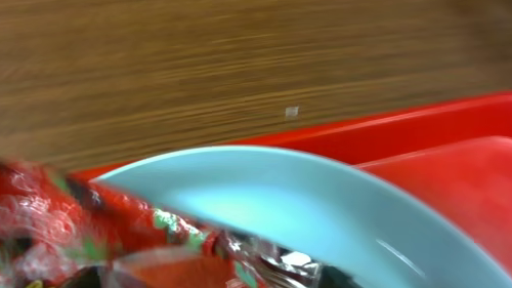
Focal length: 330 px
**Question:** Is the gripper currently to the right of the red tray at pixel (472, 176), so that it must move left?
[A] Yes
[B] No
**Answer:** [B]

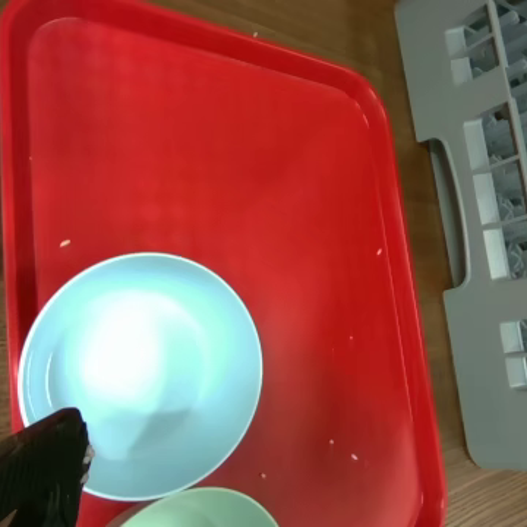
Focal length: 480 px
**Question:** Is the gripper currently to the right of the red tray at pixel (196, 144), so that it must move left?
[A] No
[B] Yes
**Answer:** [B]

